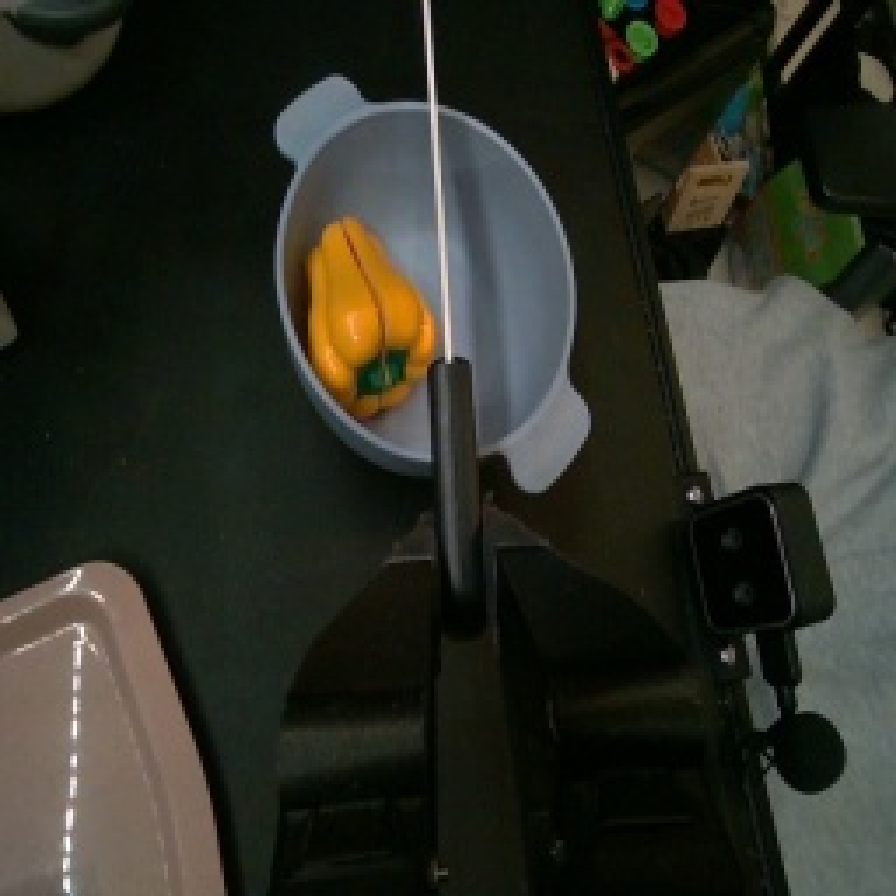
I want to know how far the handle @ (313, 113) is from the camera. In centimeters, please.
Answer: The handle @ (313, 113) sits about 21.2 centimeters away.
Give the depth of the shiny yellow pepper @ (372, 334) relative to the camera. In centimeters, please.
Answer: 20.0 centimeters.
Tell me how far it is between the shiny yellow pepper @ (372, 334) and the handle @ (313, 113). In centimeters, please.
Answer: I'd say 7.2 centimeters.
